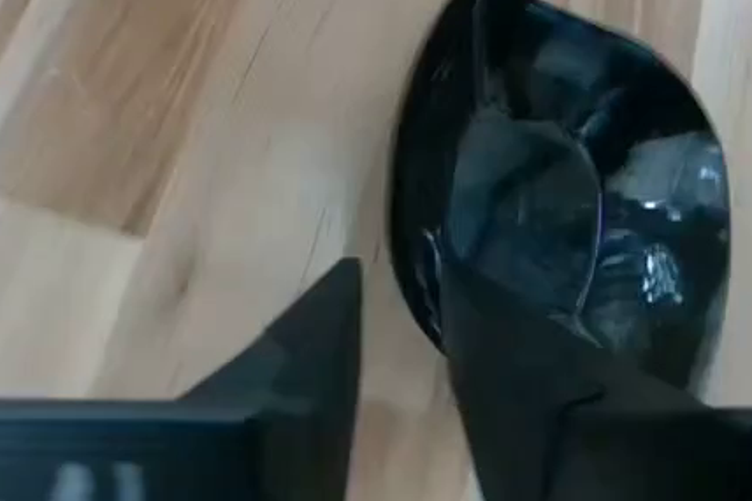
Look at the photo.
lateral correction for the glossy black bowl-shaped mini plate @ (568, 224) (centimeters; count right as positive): +3.0
